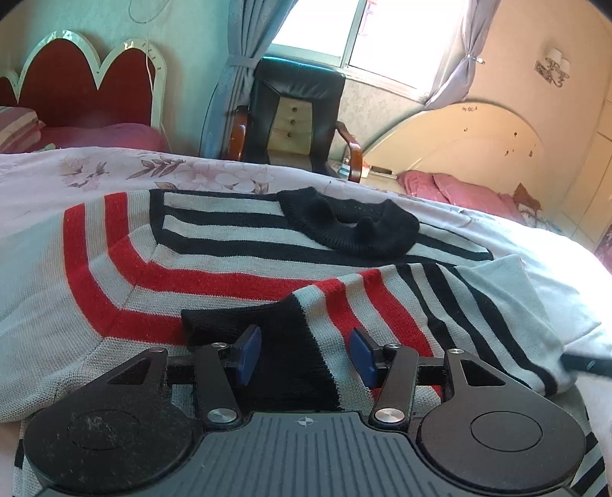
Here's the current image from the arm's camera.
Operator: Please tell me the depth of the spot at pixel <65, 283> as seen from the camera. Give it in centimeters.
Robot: ~13.2 centimeters
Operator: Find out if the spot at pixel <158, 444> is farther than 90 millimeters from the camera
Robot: No
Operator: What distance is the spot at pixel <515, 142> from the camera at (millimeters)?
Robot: ~1511 millimeters
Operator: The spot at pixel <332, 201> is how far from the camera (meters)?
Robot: ~0.295 meters
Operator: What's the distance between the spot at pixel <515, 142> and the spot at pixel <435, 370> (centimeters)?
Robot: ~224.2 centimeters
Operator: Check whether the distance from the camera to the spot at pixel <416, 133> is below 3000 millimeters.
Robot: Yes
